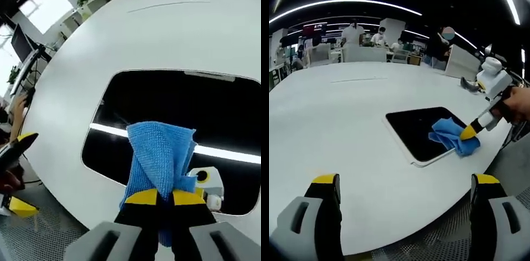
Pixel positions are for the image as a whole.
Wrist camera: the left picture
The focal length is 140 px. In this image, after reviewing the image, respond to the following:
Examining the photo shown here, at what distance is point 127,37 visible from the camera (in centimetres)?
27.2

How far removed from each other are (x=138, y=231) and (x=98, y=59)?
0.328 metres

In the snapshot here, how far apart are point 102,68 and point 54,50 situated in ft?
14.747

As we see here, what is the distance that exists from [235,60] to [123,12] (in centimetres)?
47.7

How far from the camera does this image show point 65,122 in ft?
0.851

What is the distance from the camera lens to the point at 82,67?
12.27 inches

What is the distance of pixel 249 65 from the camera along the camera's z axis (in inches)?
4.82

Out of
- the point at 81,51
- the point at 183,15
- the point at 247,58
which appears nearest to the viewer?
the point at 247,58

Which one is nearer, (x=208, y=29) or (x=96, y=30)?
(x=208, y=29)

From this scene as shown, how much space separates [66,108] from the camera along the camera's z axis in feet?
0.905

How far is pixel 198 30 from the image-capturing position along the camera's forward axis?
185mm

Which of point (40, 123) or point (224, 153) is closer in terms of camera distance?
point (224, 153)

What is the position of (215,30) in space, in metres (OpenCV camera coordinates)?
(0.149, -0.191, 0.168)

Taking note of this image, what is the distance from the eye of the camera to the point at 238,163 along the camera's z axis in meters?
0.099

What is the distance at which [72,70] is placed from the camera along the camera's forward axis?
0.336 m

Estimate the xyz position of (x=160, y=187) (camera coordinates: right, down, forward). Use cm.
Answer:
(2.2, 4.4, 9.8)

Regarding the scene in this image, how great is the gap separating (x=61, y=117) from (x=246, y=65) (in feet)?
1.156
